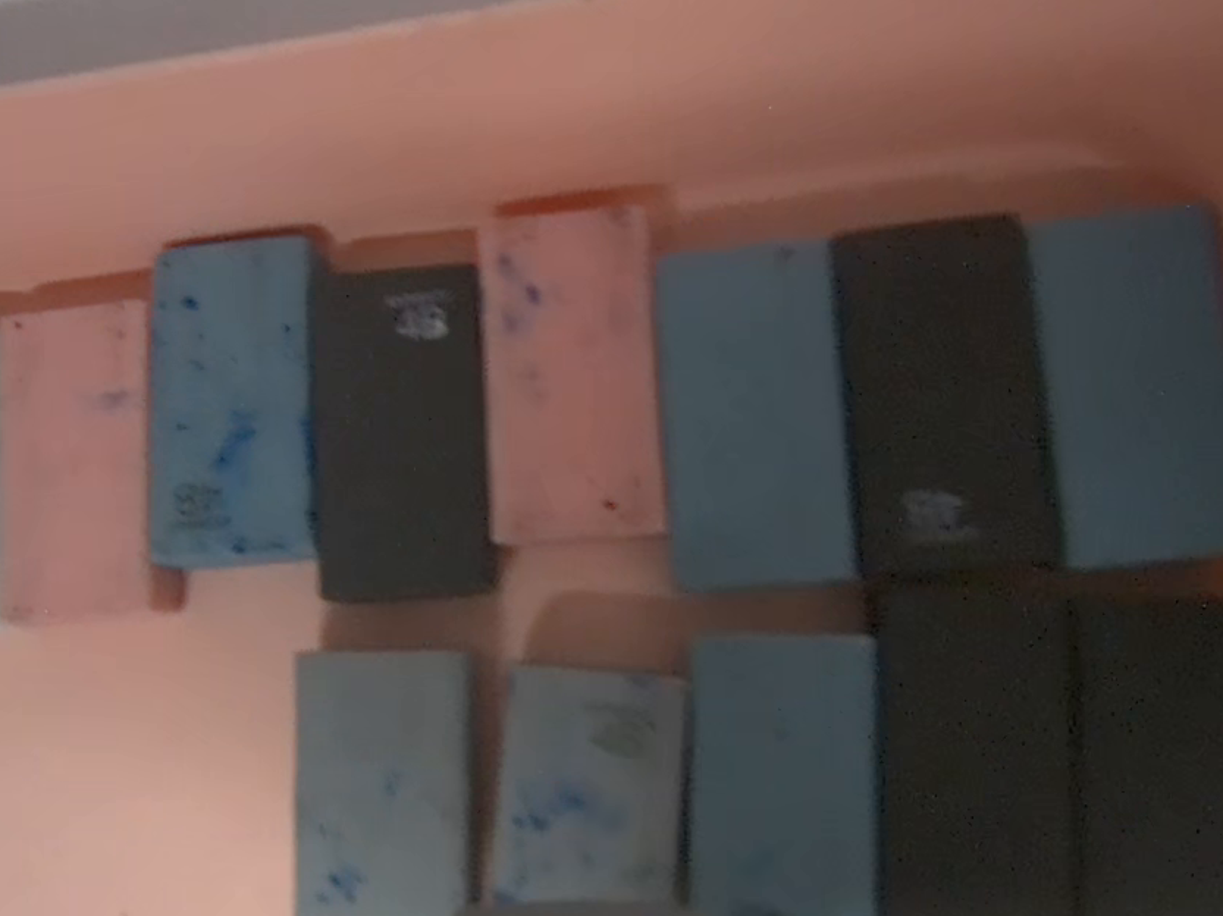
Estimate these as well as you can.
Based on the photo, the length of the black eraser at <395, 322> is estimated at 4 cm.
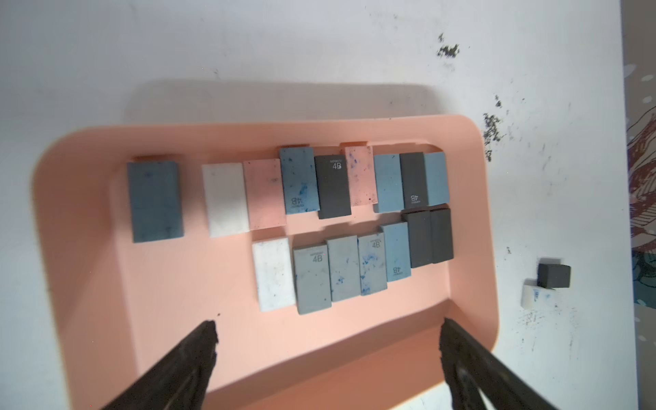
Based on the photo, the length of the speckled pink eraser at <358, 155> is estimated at 4 cm.
